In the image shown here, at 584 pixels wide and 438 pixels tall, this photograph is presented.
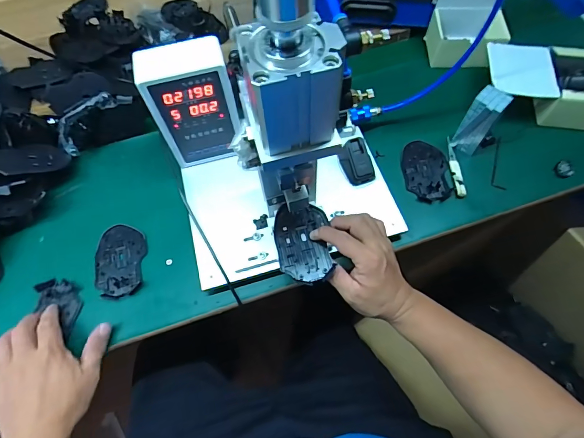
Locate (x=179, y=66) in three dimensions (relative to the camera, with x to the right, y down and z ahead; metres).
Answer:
(-0.138, -0.187, 0.435)

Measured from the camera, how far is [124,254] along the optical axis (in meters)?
0.543

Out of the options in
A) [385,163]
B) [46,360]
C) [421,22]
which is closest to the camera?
[46,360]

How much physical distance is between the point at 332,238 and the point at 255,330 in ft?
2.155

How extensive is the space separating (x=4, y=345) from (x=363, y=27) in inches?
30.67

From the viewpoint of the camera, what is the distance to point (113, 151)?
2.069 ft

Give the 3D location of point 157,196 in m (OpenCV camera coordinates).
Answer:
(-0.220, -0.037, 0.588)

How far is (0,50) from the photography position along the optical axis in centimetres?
72.2

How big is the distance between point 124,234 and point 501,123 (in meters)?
0.631

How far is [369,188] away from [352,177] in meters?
0.032

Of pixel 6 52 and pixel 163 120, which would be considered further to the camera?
pixel 6 52

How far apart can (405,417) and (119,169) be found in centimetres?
63.3

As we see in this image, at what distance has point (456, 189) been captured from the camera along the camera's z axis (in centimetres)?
56.8

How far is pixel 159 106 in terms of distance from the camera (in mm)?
459

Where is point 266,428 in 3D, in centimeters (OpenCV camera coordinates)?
(-3.8, 32.3, 56.2)

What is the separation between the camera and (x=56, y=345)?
44.3 cm

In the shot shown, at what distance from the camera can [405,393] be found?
70.8 centimetres

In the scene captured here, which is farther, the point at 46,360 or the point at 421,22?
the point at 421,22

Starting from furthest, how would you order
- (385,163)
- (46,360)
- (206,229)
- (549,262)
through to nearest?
(549,262), (385,163), (206,229), (46,360)

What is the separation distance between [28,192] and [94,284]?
182mm

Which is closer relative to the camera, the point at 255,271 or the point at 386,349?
the point at 255,271

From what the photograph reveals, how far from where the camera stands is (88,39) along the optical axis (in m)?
0.694

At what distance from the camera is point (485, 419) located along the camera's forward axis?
0.419 m
